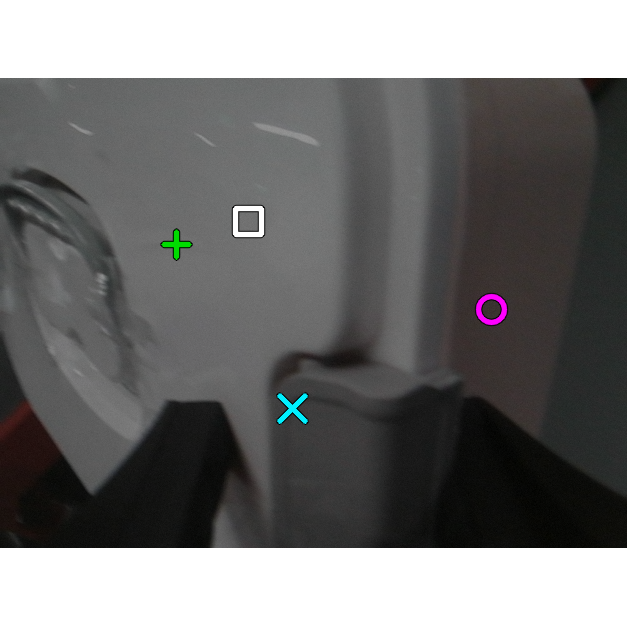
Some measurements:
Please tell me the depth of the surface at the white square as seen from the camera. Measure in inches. 3.7 inches
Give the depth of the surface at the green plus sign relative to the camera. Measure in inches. 4.5 inches
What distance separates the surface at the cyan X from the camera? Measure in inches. 3.5 inches
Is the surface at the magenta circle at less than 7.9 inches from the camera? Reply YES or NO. YES
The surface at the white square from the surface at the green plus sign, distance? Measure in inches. 1.1 inches
